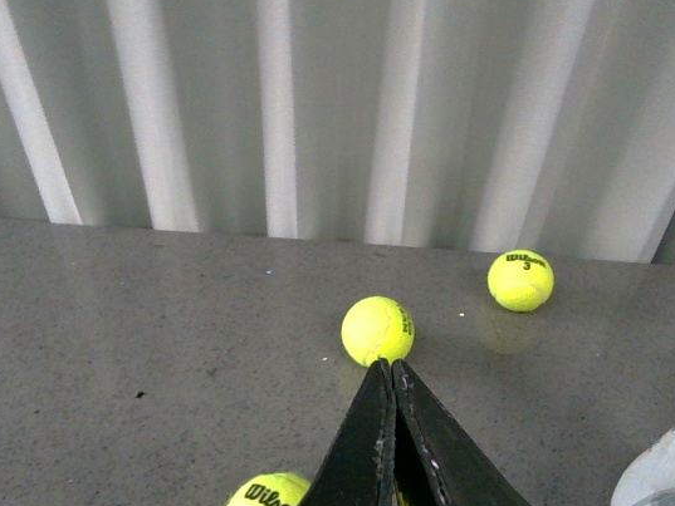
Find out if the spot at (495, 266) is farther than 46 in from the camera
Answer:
no
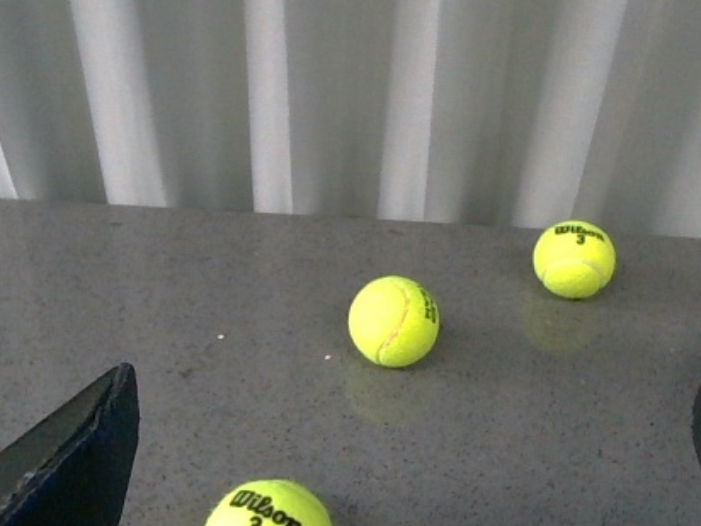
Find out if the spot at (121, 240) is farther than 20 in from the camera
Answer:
yes
